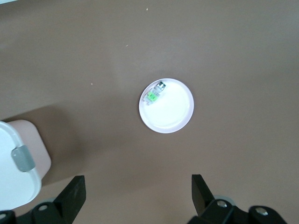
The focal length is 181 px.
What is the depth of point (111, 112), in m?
0.61
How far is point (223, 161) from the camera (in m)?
0.68
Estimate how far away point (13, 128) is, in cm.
45.2
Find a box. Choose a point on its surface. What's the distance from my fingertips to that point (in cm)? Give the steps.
Where the fingertips would meet: at (138, 178), depth ~ 16.4 cm
Box: at (19, 163), depth ~ 45.0 cm
Forward = object depth - fingertip depth = 45.0 - 16.4 = 28.6 cm
Right of the fingertips ~ -31.9 cm
Down from the fingertips ~ 6.8 cm
Distance = sqrt(forward**2 + right**2 + down**2) = sqrt(28.6**2 + (-31.9)**2 + 6.8**2) = 43.4 cm
